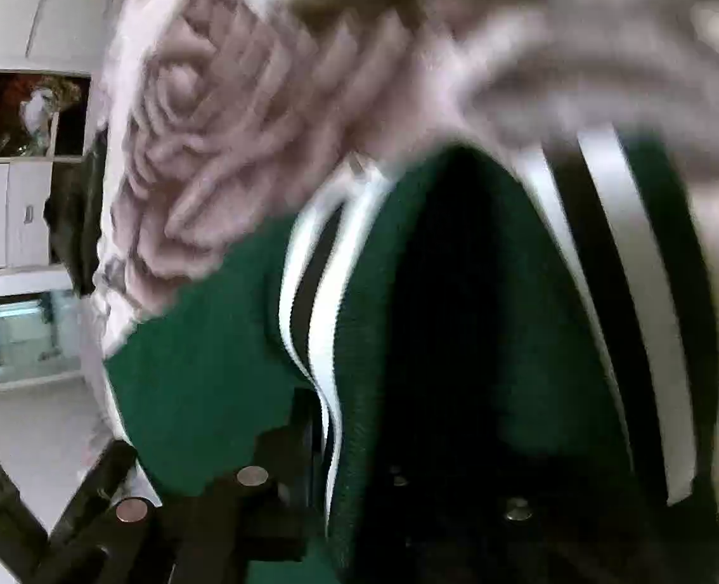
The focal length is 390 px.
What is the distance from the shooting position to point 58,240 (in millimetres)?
666

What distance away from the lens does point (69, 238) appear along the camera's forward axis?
610mm

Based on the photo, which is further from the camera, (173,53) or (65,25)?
(65,25)

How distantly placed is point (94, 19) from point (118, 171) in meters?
1.177

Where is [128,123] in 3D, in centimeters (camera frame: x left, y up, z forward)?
(33.5, 25.3, 47.0)

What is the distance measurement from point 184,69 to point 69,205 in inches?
17.91

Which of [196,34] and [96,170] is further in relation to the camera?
[96,170]

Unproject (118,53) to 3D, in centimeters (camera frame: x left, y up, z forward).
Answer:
(42.7, 44.4, 52.2)

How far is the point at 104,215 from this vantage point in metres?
0.576

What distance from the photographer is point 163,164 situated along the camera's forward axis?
39.5 centimetres

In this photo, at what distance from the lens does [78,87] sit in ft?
3.665

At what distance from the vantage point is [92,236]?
59.5 centimetres

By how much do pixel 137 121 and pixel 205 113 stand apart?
0.203 meters

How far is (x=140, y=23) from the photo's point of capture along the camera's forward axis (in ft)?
1.476

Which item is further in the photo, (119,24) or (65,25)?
(65,25)

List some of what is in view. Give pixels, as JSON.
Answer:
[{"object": "green garment", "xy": [211, 387]}]

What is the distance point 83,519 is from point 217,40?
0.415 m

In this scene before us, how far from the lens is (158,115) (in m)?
0.399
